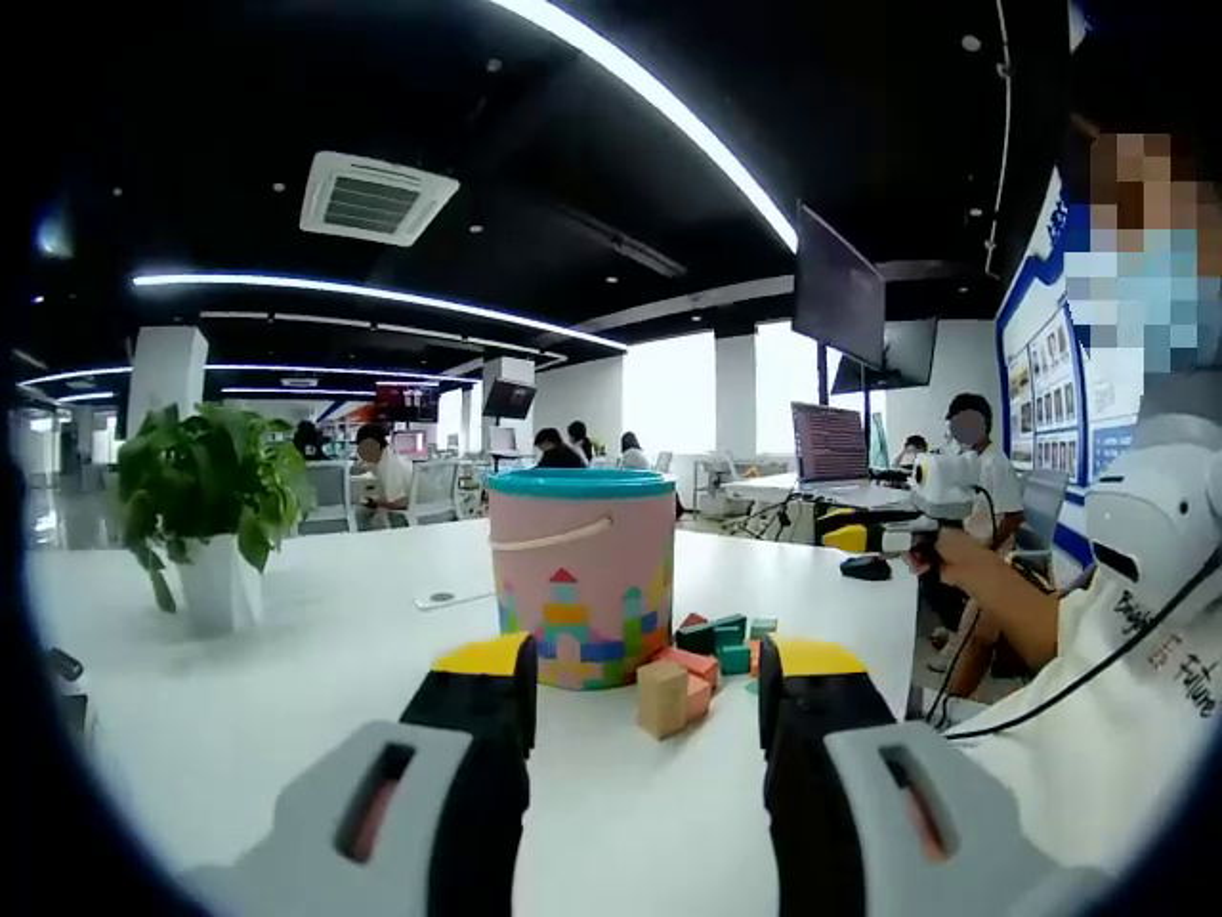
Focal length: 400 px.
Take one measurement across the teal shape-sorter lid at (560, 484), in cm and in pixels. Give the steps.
True size ≈ 17.5 cm
Edge pixels: (487, 484), (673, 484)
Apparent size = 673 - 487 = 186 px
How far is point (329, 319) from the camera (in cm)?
379.5
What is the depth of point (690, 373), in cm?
542.6
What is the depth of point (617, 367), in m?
6.058
